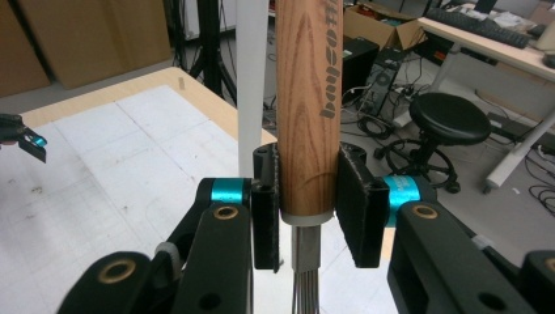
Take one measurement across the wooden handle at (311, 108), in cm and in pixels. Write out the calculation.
Real span ≈ 2.1 cm
Endpoints: (278, 108), (339, 108)
Span in the image = 339 - 278 = 61 px
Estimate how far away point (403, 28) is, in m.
2.356
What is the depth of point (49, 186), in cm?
48.1
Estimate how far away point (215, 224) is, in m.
0.065
